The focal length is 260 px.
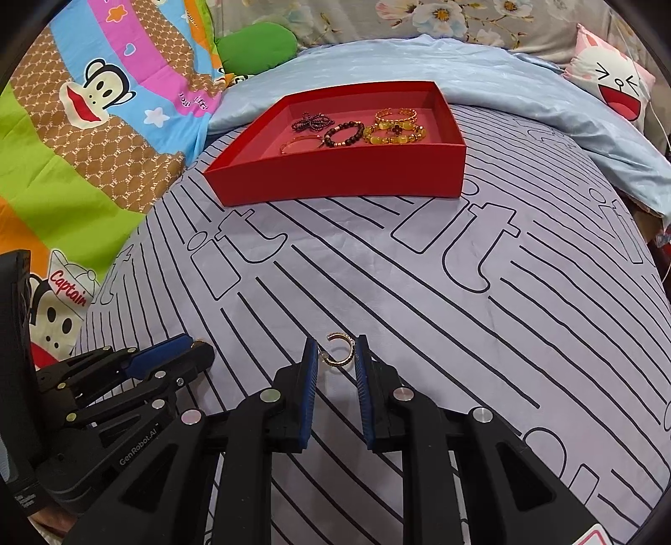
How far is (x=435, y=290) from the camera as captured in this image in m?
0.155

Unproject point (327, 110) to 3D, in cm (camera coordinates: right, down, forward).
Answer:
(-1.5, -27.5, 35.1)

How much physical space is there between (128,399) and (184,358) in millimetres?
52

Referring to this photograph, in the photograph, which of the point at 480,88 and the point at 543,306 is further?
the point at 480,88

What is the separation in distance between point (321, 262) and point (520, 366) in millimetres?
149

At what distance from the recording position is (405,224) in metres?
0.188

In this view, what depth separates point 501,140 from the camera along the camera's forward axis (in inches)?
9.32

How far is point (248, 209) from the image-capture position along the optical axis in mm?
245

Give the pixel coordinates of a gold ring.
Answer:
[341,351]

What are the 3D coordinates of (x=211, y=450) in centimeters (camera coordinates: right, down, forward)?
(-3.9, 5.2, 6.1)

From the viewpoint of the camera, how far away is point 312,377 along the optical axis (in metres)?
0.093

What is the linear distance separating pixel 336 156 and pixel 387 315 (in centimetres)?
12.4

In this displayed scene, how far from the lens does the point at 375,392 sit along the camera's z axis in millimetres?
83

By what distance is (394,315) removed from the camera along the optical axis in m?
0.153

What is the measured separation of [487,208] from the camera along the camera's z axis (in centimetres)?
18.2

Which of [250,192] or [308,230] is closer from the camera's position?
[308,230]

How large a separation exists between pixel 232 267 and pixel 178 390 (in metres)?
0.109

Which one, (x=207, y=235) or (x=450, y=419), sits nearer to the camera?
(x=450, y=419)
